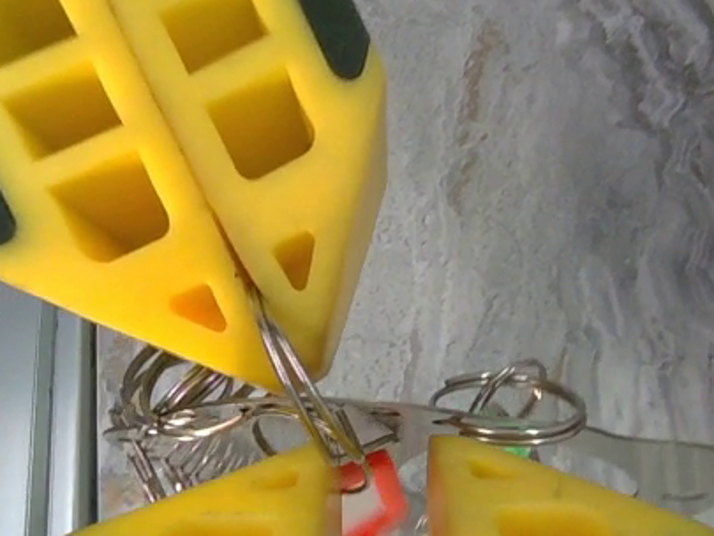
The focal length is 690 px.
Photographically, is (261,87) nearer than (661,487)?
Yes

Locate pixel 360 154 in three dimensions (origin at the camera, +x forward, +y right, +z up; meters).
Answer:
(0.080, 0.000, 0.013)

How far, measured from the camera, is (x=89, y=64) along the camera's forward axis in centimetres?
7.5

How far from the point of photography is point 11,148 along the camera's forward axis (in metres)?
0.07

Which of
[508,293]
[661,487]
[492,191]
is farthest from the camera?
[492,191]

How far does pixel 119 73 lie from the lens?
0.07 meters

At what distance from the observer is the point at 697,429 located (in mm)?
247

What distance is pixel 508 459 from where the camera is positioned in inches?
3.30

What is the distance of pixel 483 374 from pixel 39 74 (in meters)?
0.21

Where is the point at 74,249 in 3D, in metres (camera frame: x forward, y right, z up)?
(0.076, -0.031, 0.002)

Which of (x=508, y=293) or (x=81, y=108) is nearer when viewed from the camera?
(x=81, y=108)

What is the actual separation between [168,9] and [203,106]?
1.2 centimetres

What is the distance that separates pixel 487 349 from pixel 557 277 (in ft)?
0.14

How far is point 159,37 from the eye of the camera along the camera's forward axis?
7.5 cm

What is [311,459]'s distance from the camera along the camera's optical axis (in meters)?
0.09

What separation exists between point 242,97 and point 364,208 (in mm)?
20

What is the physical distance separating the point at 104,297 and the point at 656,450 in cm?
22.4

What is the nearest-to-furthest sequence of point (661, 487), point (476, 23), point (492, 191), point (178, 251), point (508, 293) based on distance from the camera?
point (178, 251) → point (661, 487) → point (508, 293) → point (492, 191) → point (476, 23)

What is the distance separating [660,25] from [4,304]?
0.35 metres

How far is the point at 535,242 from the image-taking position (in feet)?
0.96

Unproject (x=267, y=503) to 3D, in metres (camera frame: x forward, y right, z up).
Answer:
(0.076, -0.009, -0.025)

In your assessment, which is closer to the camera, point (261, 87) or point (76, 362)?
point (261, 87)

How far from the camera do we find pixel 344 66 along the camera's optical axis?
0.08 m
